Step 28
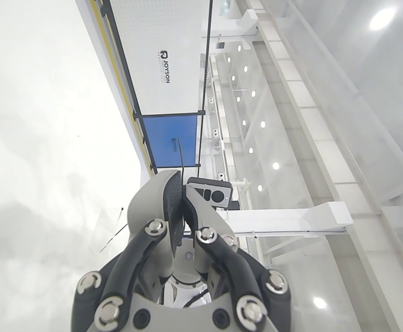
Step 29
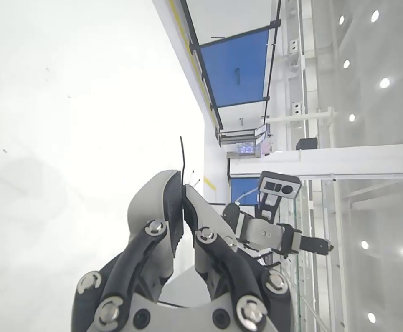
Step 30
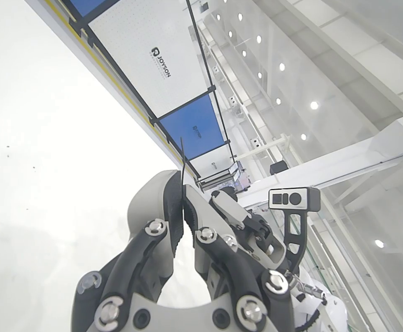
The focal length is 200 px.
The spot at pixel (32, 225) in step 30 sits sixteen centimetres from the camera.
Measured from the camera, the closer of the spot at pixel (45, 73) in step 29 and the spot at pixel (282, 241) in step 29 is the spot at pixel (45, 73) in step 29.
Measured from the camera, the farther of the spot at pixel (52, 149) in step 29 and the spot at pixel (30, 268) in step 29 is the spot at pixel (52, 149) in step 29.
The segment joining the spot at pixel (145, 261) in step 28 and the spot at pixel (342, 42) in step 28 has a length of four hundred ninety-eight centimetres.
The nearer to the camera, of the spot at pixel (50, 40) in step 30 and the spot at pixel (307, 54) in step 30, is the spot at pixel (50, 40) in step 30.
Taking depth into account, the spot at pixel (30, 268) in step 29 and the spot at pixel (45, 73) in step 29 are eighteen centimetres apart.
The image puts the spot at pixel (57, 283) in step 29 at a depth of sixteen centimetres.
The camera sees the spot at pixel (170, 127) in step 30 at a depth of three hundred three centimetres.
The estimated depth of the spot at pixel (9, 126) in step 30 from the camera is eighteen centimetres.
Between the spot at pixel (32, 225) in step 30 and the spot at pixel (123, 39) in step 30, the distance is two hundred thirty-five centimetres.
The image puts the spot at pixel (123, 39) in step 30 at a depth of one hundred ninety-seven centimetres.
